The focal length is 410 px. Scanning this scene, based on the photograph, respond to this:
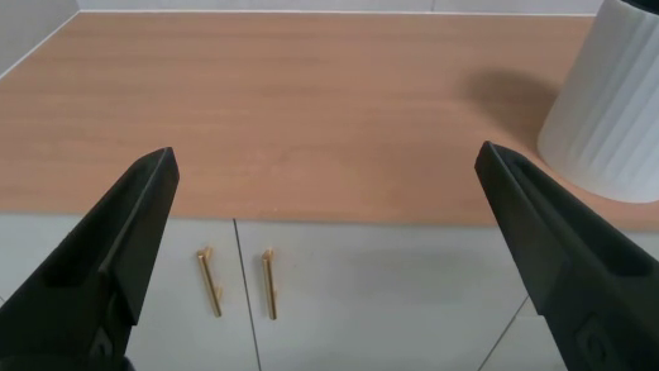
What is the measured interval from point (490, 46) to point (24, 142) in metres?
0.780

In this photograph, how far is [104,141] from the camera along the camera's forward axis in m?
0.512

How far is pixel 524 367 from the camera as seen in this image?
807 mm

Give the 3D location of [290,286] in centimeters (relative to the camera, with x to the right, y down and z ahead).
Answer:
(-5.4, 13.8, 56.6)

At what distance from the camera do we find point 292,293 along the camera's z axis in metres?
0.582

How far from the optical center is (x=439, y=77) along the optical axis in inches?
26.95

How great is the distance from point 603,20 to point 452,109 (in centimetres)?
21.4

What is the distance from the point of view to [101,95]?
595mm

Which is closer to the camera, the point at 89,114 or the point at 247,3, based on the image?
the point at 89,114

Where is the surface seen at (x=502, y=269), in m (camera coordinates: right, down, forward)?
(0.222, 0.108, 0.550)

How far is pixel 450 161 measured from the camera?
518mm

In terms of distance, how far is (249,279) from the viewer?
21.62 inches

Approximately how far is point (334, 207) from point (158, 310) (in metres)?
0.351

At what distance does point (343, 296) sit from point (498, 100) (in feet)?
1.221

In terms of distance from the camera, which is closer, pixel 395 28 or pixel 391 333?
pixel 391 333

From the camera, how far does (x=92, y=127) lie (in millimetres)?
535

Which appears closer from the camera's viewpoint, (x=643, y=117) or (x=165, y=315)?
(x=643, y=117)

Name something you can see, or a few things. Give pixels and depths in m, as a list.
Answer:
- cabinet doors (237, 286): 0.565 m
